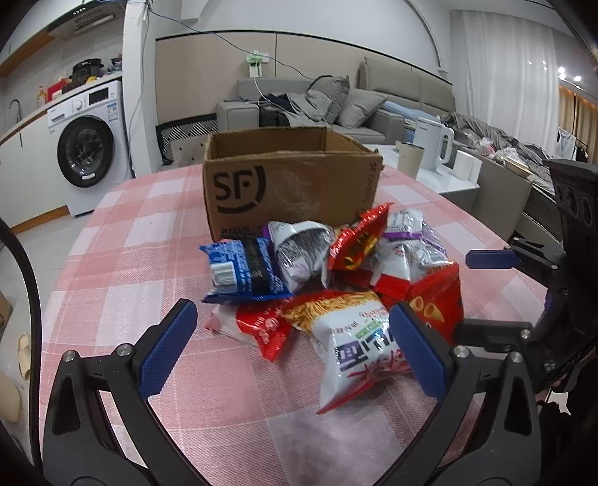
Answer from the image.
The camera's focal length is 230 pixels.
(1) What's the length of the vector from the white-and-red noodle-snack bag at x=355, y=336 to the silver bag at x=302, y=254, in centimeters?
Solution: 10.6
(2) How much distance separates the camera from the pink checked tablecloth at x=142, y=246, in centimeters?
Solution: 30.4
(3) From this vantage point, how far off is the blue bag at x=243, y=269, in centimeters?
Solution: 19.7
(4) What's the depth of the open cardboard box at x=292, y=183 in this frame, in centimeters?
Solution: 27.0
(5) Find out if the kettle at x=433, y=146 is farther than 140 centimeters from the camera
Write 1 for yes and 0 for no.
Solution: 0
